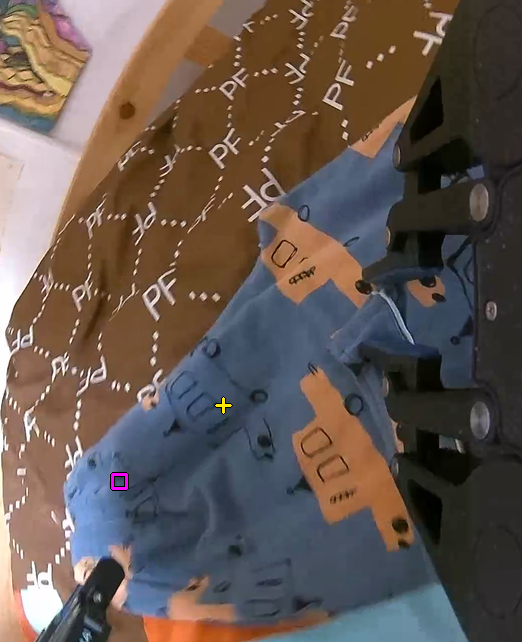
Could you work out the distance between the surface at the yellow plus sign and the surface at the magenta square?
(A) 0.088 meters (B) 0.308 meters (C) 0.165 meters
(A) 0.088 meters
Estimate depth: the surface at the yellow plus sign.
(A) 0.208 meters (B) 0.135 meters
(A) 0.208 meters
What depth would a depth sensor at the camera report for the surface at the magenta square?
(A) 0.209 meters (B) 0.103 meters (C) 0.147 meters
(A) 0.209 meters
